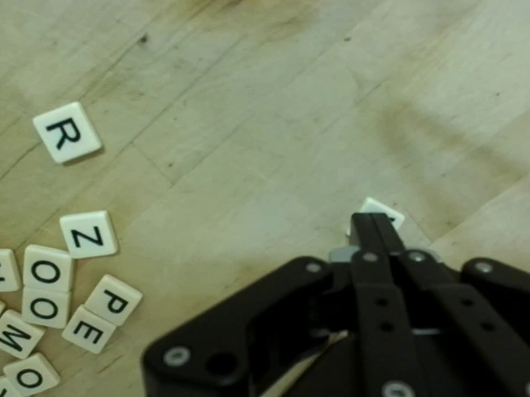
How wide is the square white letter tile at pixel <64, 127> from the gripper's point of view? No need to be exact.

0.02 m

